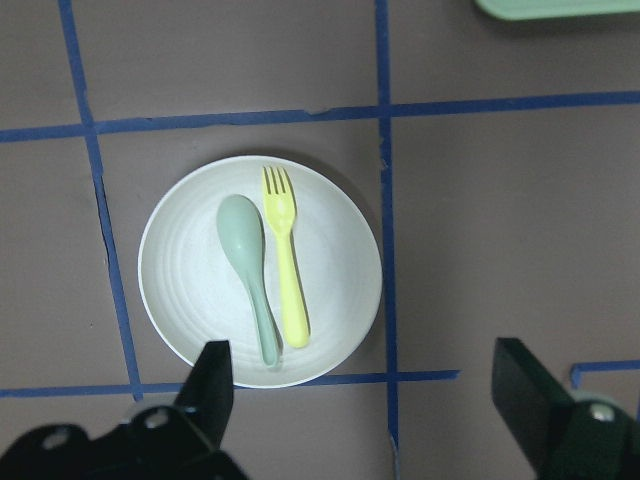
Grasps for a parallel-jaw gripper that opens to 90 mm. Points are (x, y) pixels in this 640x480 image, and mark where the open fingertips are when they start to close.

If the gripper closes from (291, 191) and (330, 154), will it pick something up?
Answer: Yes

